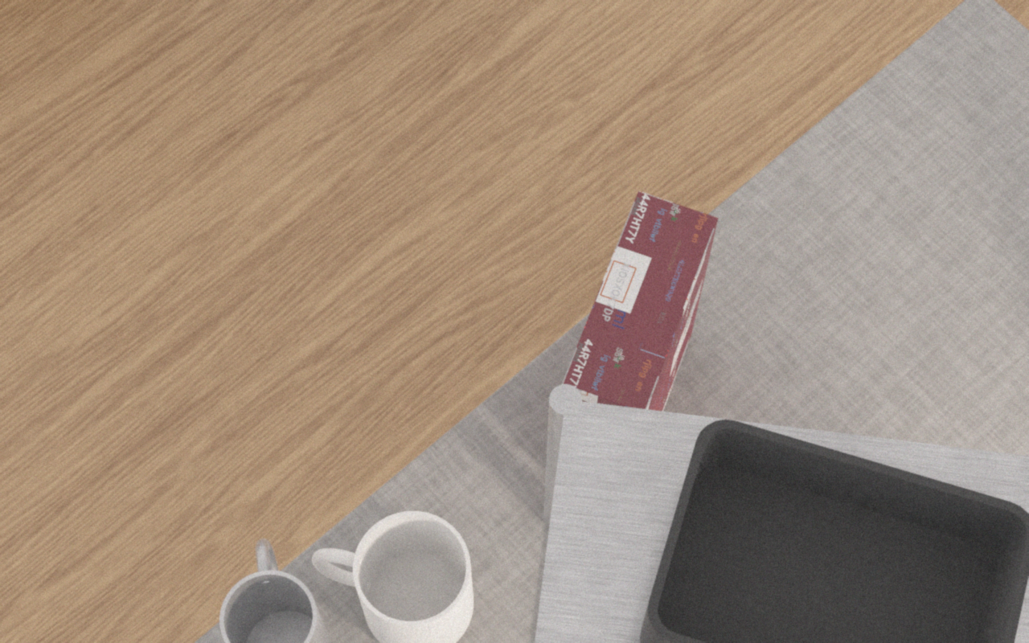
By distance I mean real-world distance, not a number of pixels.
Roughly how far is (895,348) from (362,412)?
98.3 centimetres

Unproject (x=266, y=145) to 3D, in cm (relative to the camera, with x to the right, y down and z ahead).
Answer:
(-33.2, -23.6, 249.1)

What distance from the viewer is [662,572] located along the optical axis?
1.08m

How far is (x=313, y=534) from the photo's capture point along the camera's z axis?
2285 mm

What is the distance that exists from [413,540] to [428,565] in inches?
1.43

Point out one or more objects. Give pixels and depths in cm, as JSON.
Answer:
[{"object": "box", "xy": [644, 307], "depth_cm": 127.9}]

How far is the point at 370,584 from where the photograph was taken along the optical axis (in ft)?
4.66

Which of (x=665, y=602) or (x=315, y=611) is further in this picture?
(x=315, y=611)

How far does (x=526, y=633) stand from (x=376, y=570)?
0.408 feet

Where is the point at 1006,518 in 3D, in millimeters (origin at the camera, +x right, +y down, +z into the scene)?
(294, 118, 1109)

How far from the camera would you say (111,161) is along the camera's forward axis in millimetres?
2482

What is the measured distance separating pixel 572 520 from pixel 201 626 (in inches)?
46.14

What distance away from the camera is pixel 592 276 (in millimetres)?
2417

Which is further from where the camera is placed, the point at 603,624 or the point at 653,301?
the point at 653,301

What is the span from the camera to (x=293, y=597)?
4.504 ft

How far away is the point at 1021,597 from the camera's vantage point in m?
1.08

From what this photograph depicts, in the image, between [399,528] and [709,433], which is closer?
[709,433]

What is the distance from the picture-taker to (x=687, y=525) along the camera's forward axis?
116.7 cm
